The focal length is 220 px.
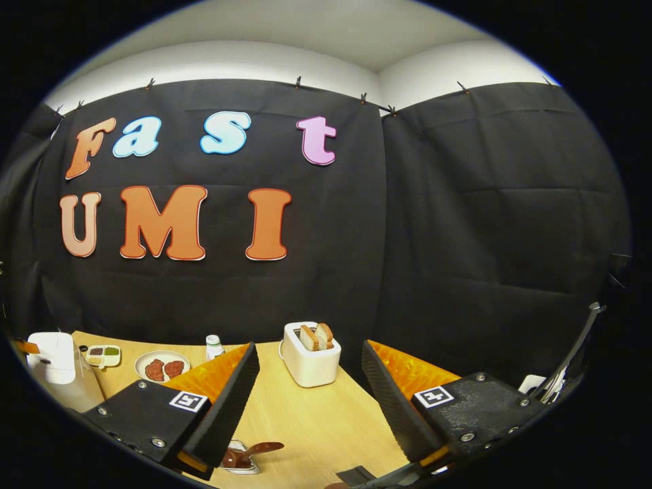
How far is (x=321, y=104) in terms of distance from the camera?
0.79 meters

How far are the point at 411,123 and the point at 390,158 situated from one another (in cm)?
24.4

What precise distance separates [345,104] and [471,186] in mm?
703

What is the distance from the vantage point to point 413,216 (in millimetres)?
855

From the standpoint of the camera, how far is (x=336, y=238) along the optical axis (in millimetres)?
876

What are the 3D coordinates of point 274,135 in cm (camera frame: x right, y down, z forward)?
(-18.6, -47.7, 72.5)

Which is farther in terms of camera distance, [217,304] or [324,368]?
[217,304]

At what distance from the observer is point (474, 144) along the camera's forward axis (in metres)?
0.60

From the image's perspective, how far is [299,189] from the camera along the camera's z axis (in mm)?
791

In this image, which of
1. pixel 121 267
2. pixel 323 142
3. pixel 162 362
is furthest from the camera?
pixel 323 142

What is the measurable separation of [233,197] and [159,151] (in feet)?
1.20

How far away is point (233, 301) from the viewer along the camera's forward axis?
72.8 cm

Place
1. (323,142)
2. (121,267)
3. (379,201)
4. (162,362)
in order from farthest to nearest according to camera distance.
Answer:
(379,201)
(323,142)
(121,267)
(162,362)

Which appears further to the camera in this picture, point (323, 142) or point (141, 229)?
point (323, 142)

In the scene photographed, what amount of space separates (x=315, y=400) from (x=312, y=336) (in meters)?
0.22

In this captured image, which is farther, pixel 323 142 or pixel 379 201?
pixel 379 201

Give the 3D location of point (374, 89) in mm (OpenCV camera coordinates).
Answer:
(362, -1189, 1101)

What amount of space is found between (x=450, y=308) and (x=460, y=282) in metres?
0.11

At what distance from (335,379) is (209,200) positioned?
0.78 meters

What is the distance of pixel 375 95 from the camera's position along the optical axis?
1110mm

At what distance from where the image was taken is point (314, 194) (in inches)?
32.17

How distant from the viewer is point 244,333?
2.482 ft

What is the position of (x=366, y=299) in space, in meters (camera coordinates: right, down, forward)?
(0.191, 0.290, 0.975)
